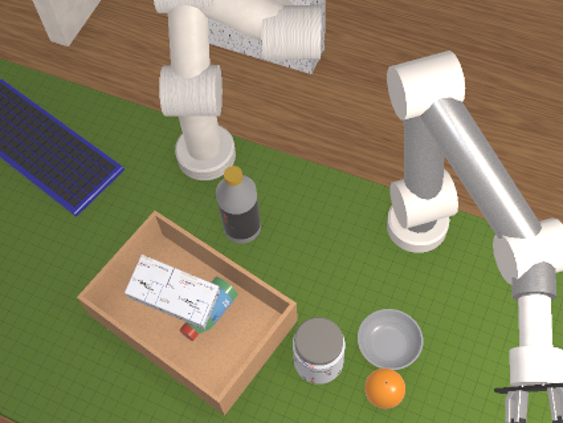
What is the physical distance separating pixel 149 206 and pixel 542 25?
1.67 m

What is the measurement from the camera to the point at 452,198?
4.062 ft

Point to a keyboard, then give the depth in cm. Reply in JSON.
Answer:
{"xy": [39, 146], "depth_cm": 146.0}

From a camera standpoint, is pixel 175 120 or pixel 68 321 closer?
pixel 68 321

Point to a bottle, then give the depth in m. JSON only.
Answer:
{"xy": [239, 206], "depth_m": 1.247}

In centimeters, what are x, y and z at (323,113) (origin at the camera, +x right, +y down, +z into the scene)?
(13.0, -30.4, 240.2)

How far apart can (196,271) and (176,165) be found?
0.755 feet

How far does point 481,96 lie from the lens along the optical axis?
240.7 cm

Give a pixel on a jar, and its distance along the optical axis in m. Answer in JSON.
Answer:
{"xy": [318, 350], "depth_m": 1.144}

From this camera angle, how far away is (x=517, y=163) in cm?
228.0

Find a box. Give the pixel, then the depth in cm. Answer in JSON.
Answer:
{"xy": [172, 292], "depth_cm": 116.5}

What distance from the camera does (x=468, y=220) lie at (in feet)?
4.46

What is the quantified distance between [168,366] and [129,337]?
85 mm

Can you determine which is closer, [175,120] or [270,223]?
[270,223]

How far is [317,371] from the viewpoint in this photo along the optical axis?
116.3cm

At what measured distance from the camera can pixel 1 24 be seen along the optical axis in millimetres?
2657

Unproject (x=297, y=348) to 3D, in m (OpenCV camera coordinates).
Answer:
(0.024, 0.206, 1.148)

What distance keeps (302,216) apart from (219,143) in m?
0.20

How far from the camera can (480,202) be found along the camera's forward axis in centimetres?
112.4

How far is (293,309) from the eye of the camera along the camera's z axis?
121.8 cm
